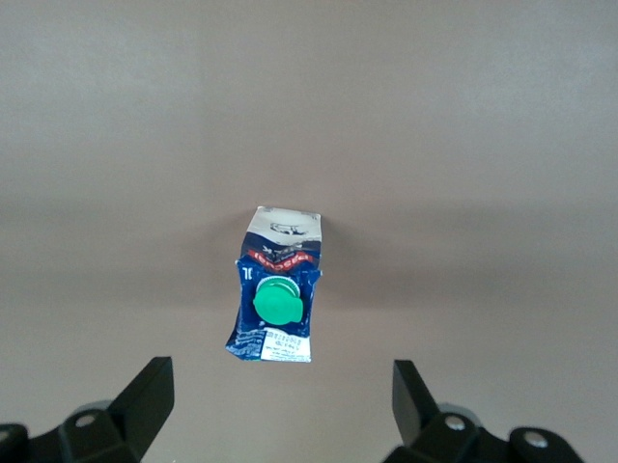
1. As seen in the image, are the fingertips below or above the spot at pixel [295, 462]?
above
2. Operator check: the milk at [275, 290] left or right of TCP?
left
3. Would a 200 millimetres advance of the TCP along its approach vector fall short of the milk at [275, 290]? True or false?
false
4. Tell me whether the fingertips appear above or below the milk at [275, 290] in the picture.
below
